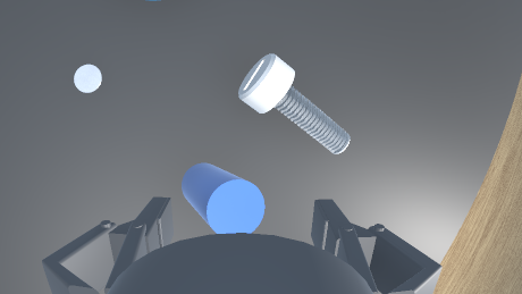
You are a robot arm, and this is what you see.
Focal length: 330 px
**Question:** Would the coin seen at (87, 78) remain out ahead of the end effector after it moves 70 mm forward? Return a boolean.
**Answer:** false

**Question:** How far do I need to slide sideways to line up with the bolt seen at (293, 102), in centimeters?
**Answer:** right: 3.3 cm

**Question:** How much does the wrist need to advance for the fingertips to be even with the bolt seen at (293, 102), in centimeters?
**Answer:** 6.1 cm

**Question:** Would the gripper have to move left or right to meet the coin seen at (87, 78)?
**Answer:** left

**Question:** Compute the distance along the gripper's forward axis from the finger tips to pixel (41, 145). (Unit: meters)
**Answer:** 0.023 m

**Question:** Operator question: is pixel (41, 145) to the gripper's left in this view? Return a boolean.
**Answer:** true

